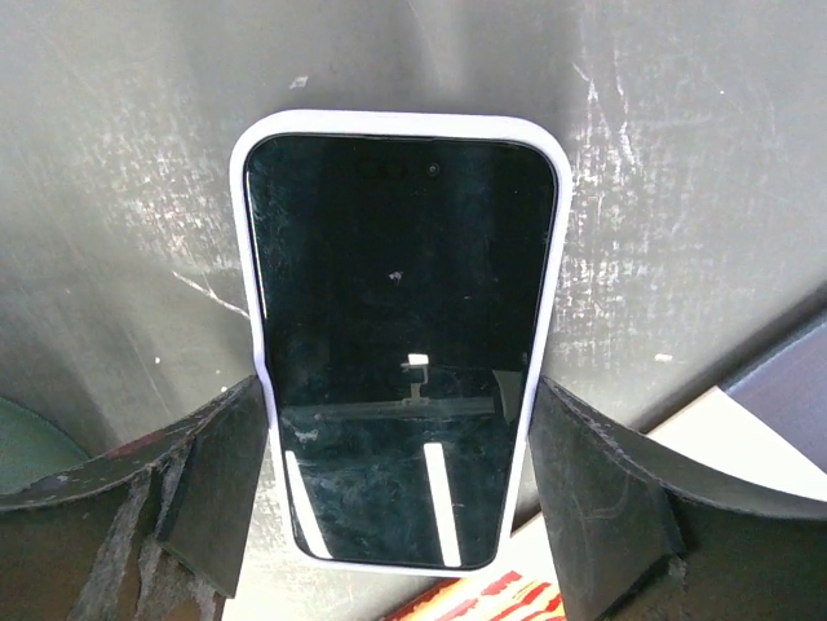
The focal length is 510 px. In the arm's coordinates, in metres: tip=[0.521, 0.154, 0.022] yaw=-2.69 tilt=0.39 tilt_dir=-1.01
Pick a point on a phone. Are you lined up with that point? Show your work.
Phone: pixel (401, 337)
Where the gripper would land: (400, 383)
Error right in the image ≈ 0.000 m
Error up in the image ≈ 0.021 m
Image right, in the arm's axes = (cos(yaw), sin(yaw)) = (cos(-2.69), sin(-2.69)) = (-0.900, -0.436)
Image up, in the arm's axes = (-sin(yaw), cos(yaw)) = (0.436, -0.900)
Move = error right · image right + error up · image up = 0.000 · (-0.900, -0.436) + 0.021 · (0.436, -0.900) = (0.009, -0.019) m
Goal = tip + move = (0.521, 0.154) + (0.009, -0.019) = (0.530, 0.135) m
Length of the move = √(0.009² + (-0.019)²) = 0.021 m
Lined up (within 0.02 m)? 0.021 ≥ 0.02, so no
